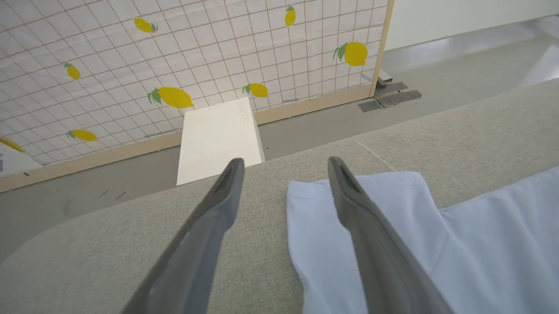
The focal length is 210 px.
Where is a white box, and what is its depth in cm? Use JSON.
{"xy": [216, 139], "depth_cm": 62.6}
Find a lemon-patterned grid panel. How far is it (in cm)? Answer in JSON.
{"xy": [174, 52], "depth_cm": 57.4}
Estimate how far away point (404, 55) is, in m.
1.008
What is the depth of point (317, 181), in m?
0.238
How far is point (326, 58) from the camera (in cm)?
68.4
